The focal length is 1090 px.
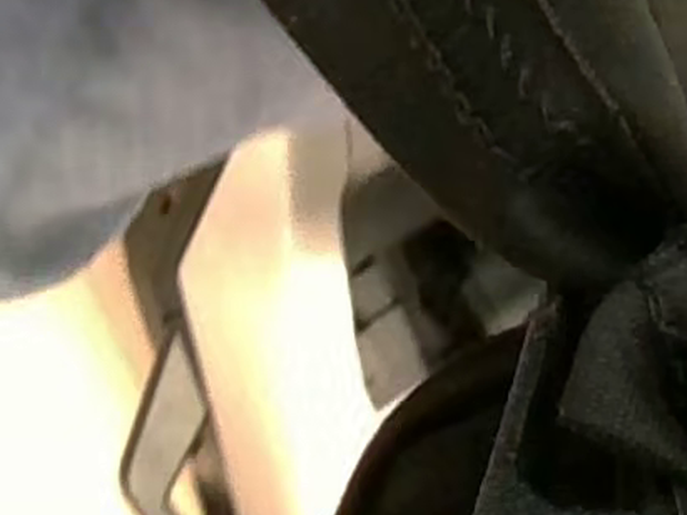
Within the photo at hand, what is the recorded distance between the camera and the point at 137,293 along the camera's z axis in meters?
0.616

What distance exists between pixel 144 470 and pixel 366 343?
0.135 metres

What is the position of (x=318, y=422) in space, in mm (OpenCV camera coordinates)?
(-11, 88, 606)

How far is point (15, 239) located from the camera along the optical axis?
0.216 m

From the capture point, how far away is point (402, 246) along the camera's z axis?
61.6cm

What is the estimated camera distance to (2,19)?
176 millimetres

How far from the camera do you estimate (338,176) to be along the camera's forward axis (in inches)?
21.80

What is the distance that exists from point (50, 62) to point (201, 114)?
0.113 feet

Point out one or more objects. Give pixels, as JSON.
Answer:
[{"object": "garment", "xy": [682, 101]}]

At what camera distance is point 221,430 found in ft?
2.032

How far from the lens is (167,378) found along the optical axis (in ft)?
1.996

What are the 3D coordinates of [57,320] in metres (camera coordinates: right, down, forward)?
(-0.160, 0.036, 0.686)

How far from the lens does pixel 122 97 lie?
0.641 feet
